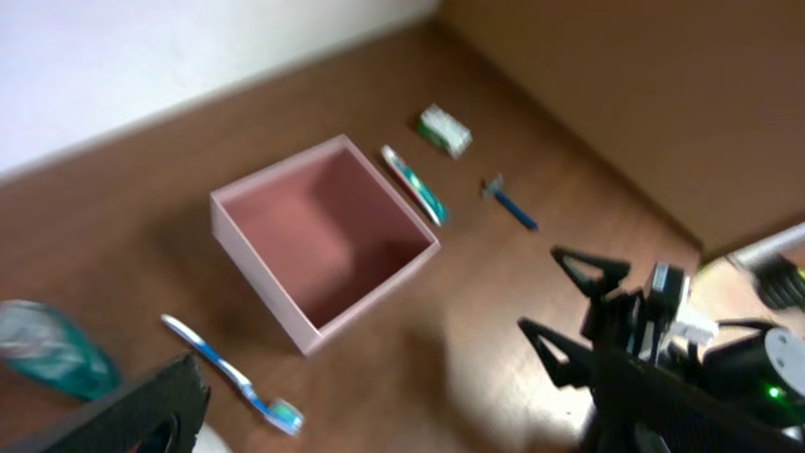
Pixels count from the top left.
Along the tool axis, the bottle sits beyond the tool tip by 150 millimeters.
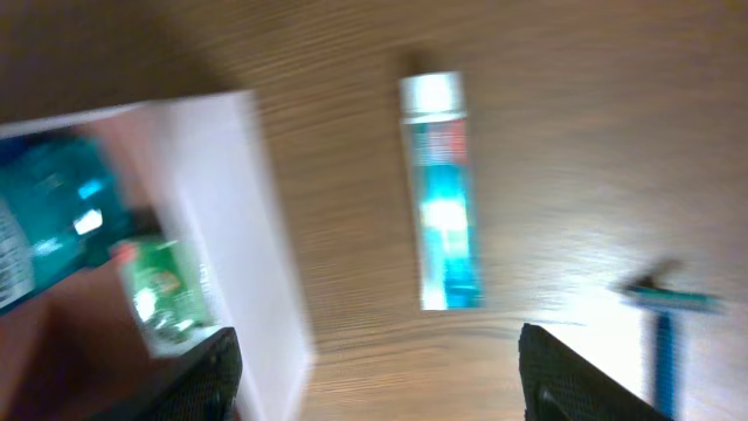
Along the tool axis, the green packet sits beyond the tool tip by 124 millimeters.
